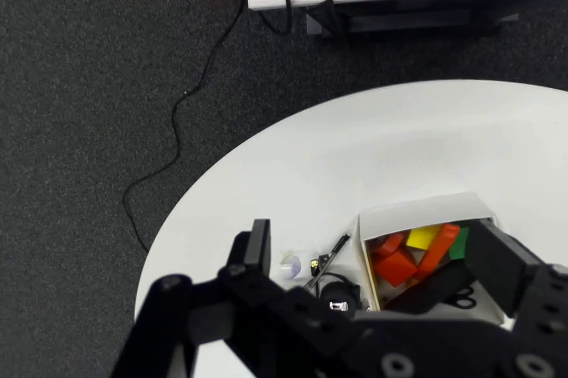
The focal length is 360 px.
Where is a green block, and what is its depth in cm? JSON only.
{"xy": [456, 251], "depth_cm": 53.6}
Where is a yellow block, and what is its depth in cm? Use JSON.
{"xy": [421, 235], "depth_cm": 53.9}
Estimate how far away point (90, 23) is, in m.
1.304
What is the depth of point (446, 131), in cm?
53.3
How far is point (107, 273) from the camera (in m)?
1.698
